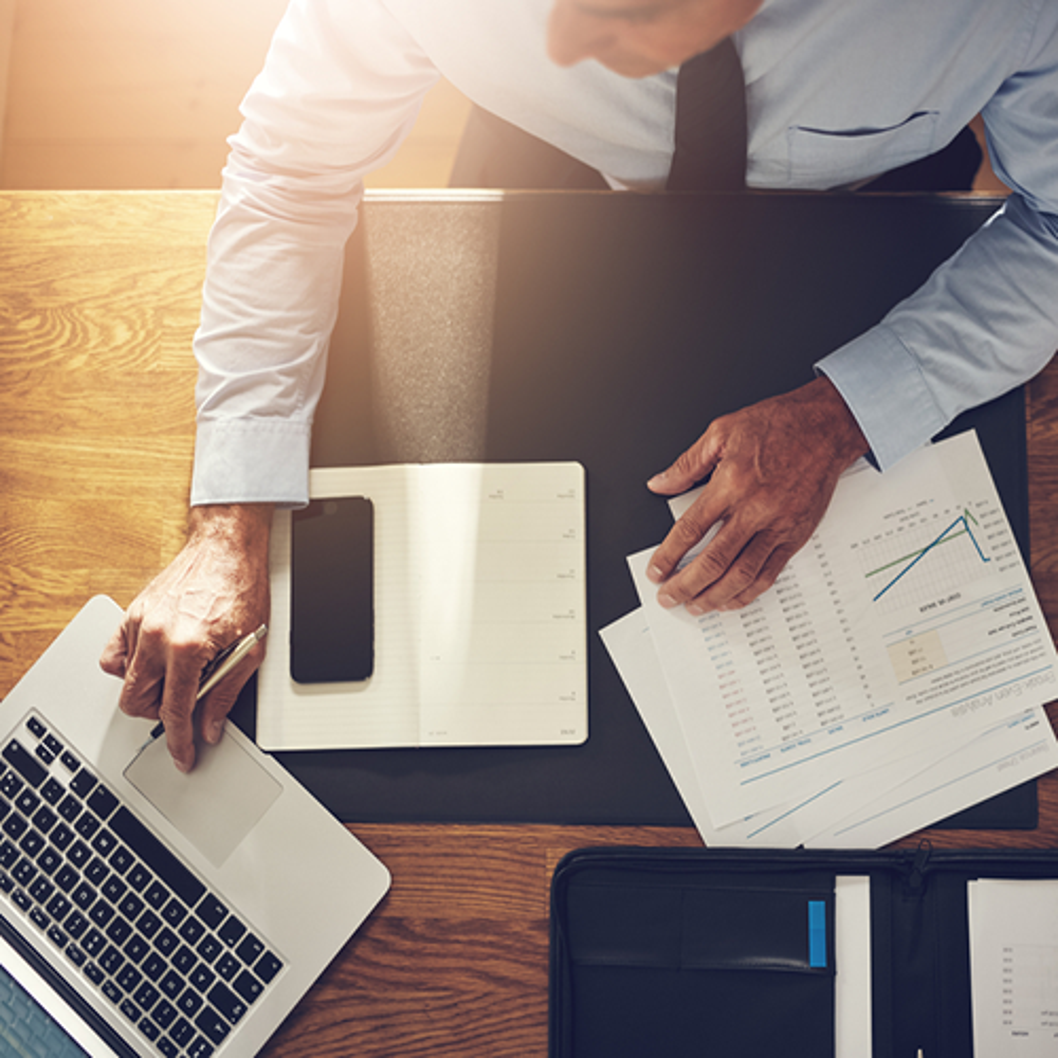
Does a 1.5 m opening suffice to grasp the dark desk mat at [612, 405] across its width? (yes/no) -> yes
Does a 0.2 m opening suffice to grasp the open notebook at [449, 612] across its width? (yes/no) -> no
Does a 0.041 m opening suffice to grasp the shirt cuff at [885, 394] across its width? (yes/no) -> no
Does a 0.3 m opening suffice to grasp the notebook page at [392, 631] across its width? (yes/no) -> yes
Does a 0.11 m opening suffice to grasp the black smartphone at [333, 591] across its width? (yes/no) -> yes
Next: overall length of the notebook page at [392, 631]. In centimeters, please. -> roughly 21.0 cm
